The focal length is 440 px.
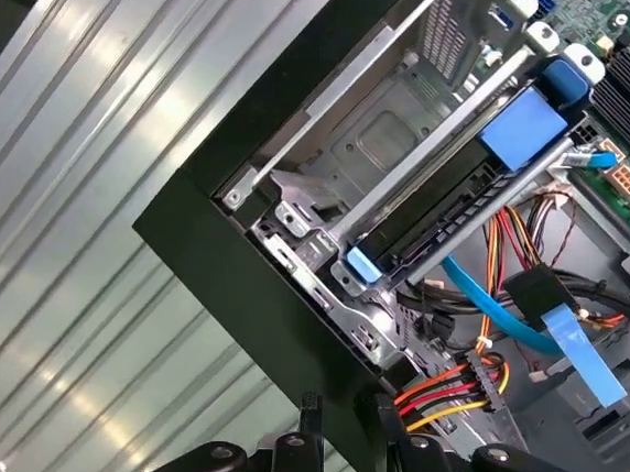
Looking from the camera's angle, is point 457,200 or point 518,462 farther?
point 457,200

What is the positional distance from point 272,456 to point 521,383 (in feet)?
0.94

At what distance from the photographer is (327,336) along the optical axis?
176 mm

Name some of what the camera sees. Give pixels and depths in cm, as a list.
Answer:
- silver metal cage (393,140): 33.1 cm
- blue-railed grey metal disk (437,222): 18.4 cm

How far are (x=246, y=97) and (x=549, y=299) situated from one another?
0.421ft

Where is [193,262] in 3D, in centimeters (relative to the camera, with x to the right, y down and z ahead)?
(-5.2, 1.1, 18.5)

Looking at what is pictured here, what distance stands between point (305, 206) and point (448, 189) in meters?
0.07

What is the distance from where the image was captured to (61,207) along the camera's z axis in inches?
15.53

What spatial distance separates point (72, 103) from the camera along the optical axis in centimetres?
38.0

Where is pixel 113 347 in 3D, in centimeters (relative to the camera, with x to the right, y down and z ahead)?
(-18.6, 10.3, 40.0)

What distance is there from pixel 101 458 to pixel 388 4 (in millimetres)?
458

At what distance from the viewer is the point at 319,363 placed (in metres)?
0.18

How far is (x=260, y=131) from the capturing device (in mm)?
173

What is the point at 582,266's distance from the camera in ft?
1.02

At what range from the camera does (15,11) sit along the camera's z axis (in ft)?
3.94

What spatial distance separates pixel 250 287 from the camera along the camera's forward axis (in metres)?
0.18

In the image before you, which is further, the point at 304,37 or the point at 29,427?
the point at 29,427

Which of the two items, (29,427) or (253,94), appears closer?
(253,94)
